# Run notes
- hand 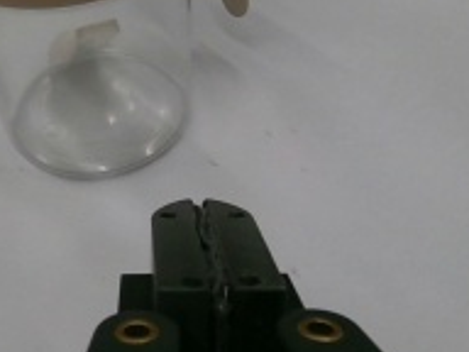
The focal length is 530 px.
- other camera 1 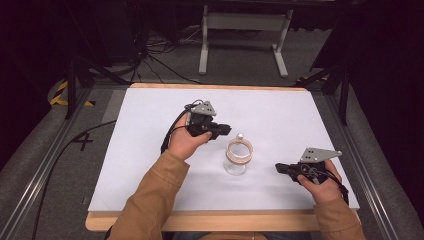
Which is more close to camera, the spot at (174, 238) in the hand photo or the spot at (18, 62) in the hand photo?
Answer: The spot at (174, 238) in the hand photo
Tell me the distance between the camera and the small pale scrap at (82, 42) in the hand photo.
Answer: 153mm
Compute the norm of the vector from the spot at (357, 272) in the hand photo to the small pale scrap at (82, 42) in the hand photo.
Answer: 115mm
